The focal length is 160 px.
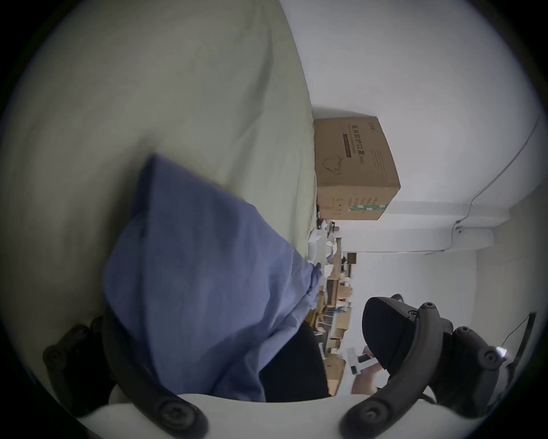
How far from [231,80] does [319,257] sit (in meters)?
0.77

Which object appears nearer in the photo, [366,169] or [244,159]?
[244,159]

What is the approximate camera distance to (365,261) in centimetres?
288.0

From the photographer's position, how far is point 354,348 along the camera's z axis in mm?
2410

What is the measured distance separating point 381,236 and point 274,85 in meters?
3.47

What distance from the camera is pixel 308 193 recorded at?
54.2cm

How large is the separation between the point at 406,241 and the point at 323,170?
3144mm

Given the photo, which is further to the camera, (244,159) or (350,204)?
(350,204)

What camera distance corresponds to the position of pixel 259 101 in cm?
16.2

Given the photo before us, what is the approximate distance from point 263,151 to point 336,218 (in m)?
1.18

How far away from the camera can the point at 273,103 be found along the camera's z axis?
0.21 m

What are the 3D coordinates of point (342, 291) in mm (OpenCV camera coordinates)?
(1226, 1277, 2580)

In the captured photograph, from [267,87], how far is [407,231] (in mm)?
3780

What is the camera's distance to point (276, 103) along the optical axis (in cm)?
21.8

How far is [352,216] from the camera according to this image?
1.15m

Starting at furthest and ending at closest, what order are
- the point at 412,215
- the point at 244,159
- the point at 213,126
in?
the point at 412,215
the point at 244,159
the point at 213,126

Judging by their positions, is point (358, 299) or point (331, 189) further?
point (358, 299)

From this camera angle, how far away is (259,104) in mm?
164

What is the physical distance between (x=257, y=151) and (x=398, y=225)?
3.28 meters

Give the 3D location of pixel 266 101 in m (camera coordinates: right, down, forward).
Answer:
(-0.010, -0.160, 0.182)

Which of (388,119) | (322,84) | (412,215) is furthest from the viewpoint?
(412,215)

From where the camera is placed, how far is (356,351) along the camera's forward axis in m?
2.37

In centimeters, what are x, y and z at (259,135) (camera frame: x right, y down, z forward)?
(-1.7, -9.4, 16.5)
